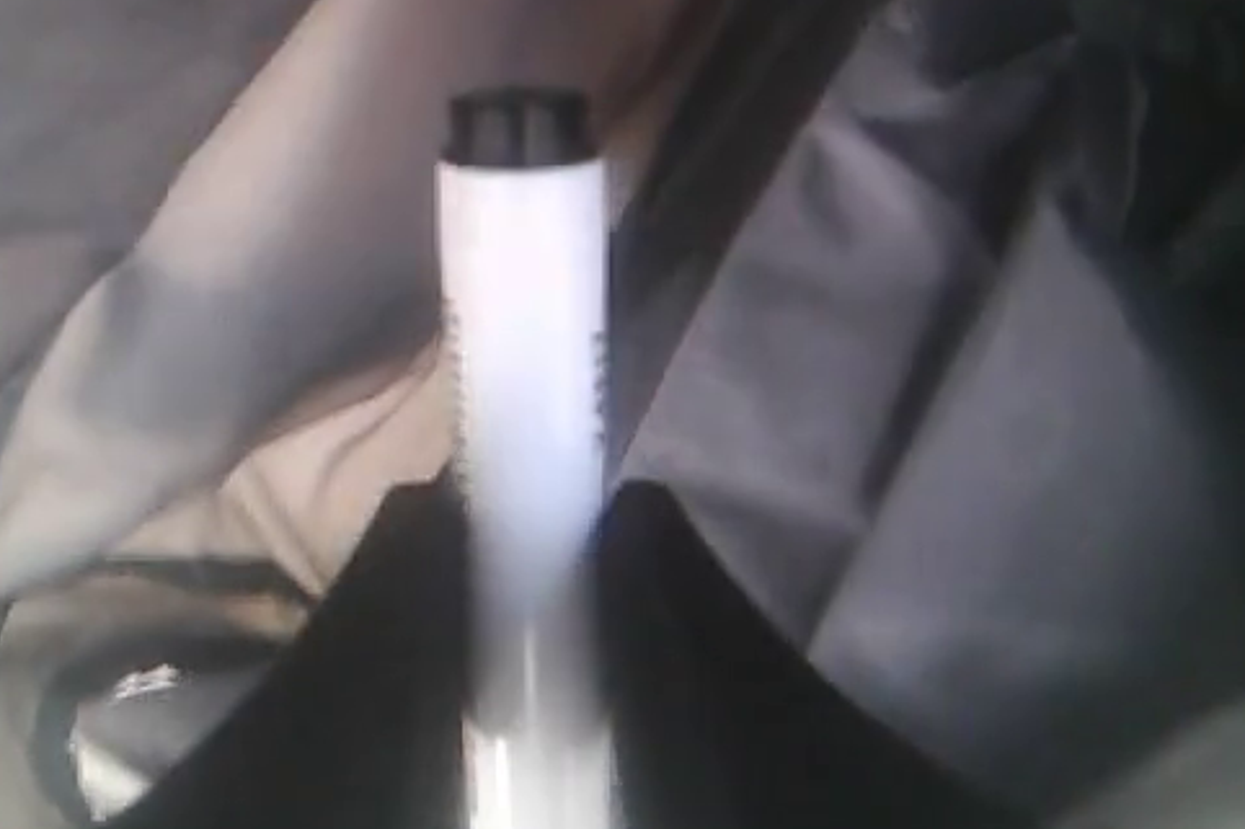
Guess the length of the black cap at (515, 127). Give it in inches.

0.5

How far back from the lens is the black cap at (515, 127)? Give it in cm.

10.2

